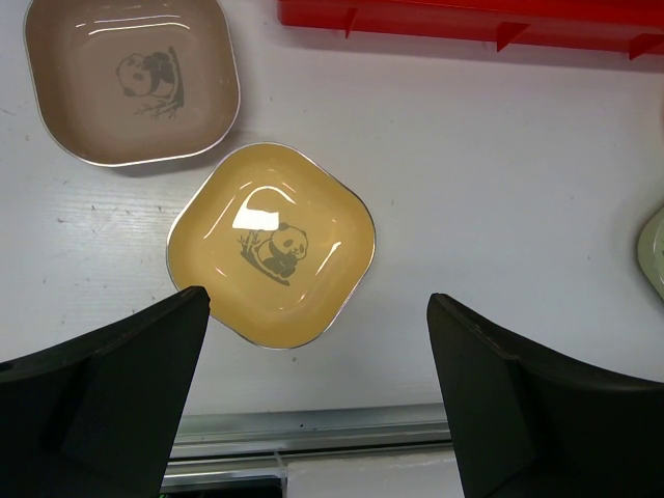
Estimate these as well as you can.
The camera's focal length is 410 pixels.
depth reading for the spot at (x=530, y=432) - 7 centimeters.
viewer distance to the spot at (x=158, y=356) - 11 centimeters.
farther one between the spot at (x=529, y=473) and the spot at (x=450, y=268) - The spot at (x=450, y=268).
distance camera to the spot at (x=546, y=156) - 39 centimeters.
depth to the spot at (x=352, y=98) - 36 centimeters.
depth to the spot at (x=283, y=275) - 35 centimeters.
